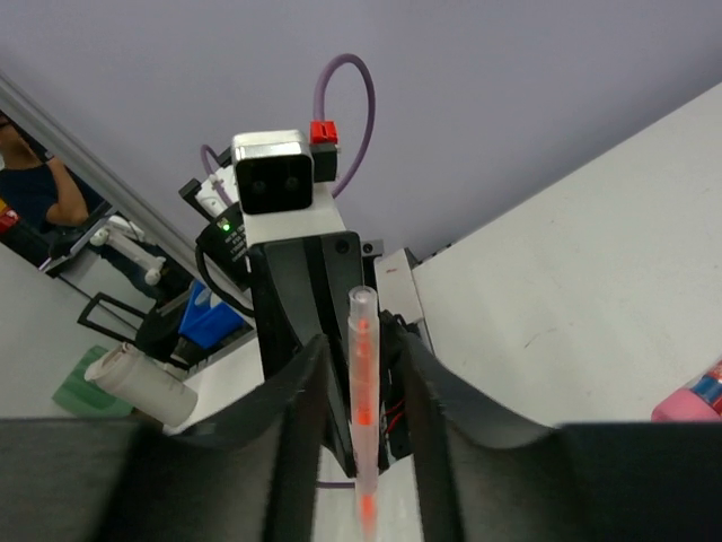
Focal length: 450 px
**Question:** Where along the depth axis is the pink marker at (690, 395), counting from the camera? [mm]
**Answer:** 358 millimeters

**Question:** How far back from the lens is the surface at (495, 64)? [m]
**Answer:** 0.642 meters

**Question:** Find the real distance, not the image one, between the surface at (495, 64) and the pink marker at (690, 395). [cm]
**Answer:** 50.2 centimeters

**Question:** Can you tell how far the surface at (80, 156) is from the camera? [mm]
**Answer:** 649 millimeters

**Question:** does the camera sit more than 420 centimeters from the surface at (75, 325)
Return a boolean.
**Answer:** False

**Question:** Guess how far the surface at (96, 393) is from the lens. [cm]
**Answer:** 215.4 centimeters

